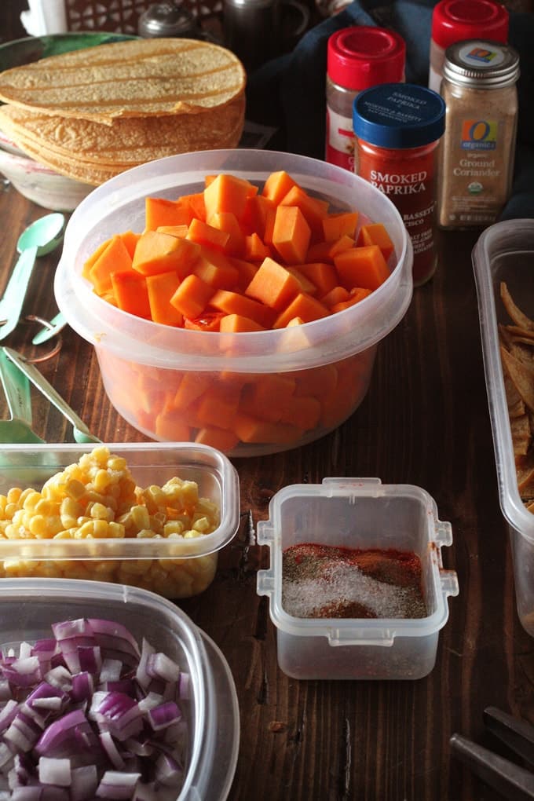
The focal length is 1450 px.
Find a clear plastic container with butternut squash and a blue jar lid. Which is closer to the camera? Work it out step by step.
Clear plastic container with butternut squash: pixel (235, 294), depth ≈ 70.0 cm
Blue jar lid: pixel (399, 115), depth ≈ 77.6 cm
Depths: 70.0 < 77.6
Closer to the camera: clear plastic container with butternut squash
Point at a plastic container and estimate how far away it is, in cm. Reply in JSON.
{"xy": [230, 356], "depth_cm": 68.3}
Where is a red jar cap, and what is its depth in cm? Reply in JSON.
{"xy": [365, 56], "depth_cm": 82.9}
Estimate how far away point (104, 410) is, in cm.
75.7
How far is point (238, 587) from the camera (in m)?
0.666
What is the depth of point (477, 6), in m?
0.863
